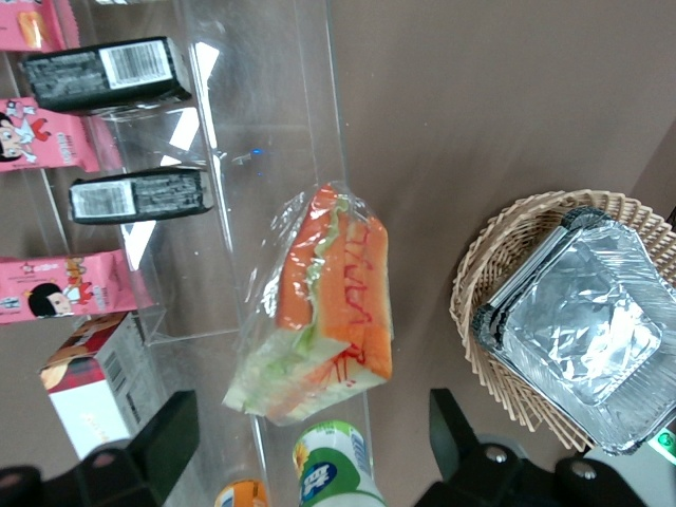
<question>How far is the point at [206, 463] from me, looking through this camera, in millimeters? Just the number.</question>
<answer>437</answer>
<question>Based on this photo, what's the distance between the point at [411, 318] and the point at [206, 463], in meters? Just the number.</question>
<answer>0.271</answer>
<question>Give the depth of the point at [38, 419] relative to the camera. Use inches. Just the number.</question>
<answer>16.1</answer>
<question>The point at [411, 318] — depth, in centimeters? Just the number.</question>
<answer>43.6</answer>
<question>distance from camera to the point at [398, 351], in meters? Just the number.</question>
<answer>0.445</answer>
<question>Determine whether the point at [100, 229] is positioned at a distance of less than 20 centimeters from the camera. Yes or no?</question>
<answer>No</answer>
